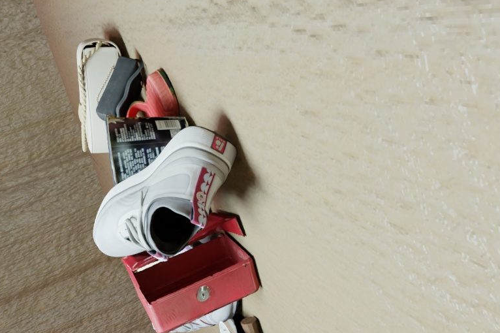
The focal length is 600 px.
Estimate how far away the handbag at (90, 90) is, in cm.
113.1
